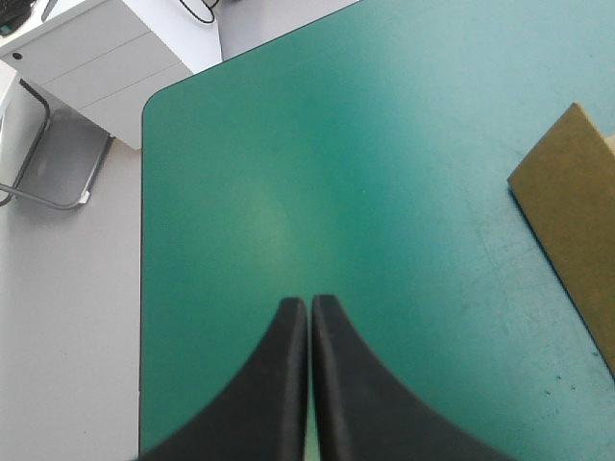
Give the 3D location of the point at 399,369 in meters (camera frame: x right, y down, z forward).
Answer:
(0.077, 0.132, 0.387)

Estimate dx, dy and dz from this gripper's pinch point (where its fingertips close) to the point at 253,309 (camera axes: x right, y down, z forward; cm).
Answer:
(-5.0, 6.8, 34.1)

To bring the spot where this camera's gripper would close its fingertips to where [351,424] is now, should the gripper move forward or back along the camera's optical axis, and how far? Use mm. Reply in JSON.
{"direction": "back", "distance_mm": 54}

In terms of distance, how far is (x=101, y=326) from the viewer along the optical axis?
159.9 cm

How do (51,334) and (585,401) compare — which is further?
(51,334)

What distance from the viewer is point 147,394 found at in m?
0.473

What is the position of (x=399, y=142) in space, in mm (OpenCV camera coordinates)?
(94, -63, 466)

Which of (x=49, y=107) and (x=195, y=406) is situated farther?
(x=49, y=107)

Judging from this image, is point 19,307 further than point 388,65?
Yes

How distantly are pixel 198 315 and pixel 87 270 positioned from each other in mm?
1413

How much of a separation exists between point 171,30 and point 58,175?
3.119 feet

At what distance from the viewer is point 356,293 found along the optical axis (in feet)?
1.394

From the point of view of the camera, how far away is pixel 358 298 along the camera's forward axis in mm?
423

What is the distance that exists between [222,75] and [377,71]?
8.11 inches

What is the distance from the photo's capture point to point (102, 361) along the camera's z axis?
1.543m

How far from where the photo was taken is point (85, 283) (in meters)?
1.704

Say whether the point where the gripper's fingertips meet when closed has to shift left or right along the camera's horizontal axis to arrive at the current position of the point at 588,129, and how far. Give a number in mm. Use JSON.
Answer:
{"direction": "right", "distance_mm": 174}

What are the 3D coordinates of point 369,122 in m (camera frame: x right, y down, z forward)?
(0.068, -0.087, 0.489)

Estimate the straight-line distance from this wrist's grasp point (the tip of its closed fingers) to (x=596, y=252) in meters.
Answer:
0.272

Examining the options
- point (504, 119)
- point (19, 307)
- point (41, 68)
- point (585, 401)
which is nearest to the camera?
point (585, 401)

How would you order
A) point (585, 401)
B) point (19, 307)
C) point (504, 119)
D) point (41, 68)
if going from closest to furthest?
1. point (585, 401)
2. point (504, 119)
3. point (41, 68)
4. point (19, 307)

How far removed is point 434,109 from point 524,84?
8.0cm

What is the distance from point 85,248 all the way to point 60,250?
127mm

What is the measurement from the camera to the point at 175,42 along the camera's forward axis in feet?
4.598

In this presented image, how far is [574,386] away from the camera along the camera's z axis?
338 millimetres

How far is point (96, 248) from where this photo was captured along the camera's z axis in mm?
1749

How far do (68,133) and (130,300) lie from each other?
910 millimetres
